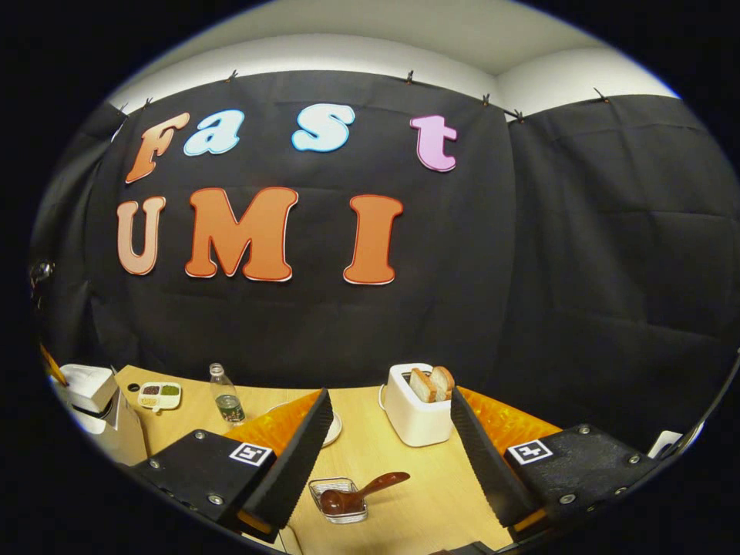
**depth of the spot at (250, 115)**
around 59.4 cm

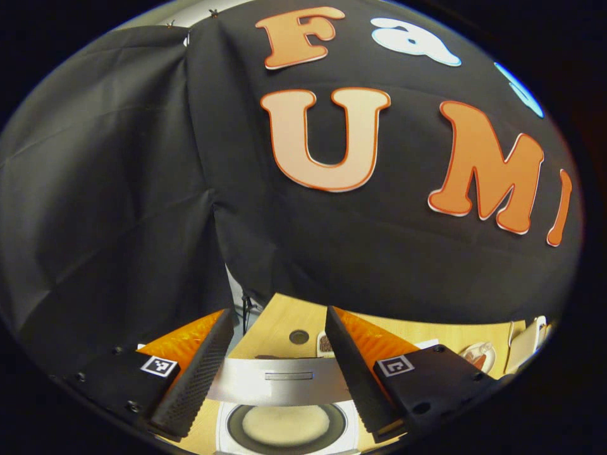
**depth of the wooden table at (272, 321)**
around 53.0 cm

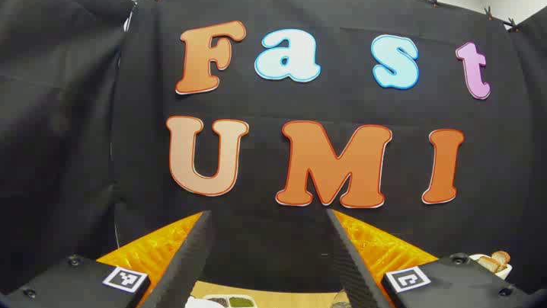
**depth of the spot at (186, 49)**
around 85.1 cm

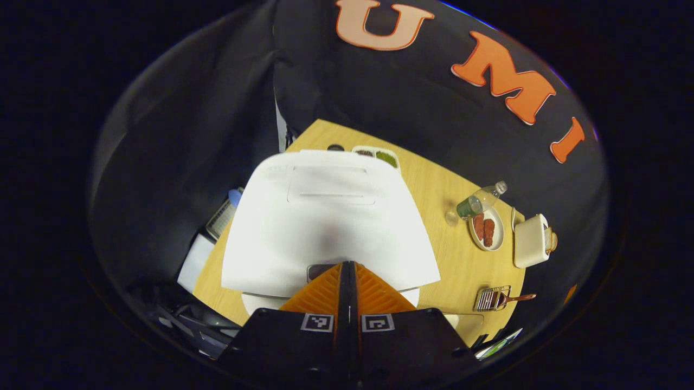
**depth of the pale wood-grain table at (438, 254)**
around 40.3 cm

